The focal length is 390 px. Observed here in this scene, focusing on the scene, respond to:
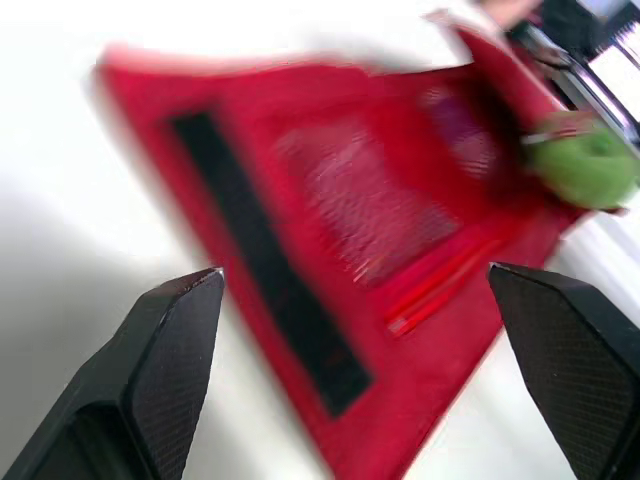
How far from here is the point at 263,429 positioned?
0.115 meters

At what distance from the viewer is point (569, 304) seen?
7.0 cm

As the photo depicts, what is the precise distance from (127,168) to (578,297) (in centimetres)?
13.4

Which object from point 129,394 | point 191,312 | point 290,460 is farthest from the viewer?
point 290,460

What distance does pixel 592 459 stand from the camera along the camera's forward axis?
0.065 metres

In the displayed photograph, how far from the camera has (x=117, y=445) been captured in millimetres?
57

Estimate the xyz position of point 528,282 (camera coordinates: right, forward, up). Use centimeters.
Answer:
(4.5, 8.4, -0.9)

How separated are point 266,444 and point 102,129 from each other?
117 millimetres

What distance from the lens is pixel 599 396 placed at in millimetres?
63

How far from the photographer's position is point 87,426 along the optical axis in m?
0.055

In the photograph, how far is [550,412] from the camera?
3.03 inches

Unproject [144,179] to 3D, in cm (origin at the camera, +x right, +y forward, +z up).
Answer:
(-6.0, 13.3, 2.1)

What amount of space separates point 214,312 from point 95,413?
4.0cm

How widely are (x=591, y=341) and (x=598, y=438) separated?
0.052 feet

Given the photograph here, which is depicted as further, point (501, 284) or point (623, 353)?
point (501, 284)

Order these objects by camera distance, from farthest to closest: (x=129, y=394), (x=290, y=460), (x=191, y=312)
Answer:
(x=290, y=460) → (x=191, y=312) → (x=129, y=394)

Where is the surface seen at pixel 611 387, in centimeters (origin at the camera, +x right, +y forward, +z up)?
(4.5, 6.0, -2.3)

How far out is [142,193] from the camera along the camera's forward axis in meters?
0.131

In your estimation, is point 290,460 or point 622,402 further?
point 290,460

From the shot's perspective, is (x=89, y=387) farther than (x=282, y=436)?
No

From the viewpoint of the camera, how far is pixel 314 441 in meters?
0.121

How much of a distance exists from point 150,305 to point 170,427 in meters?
0.021

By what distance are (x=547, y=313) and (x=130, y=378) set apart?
0.076 meters
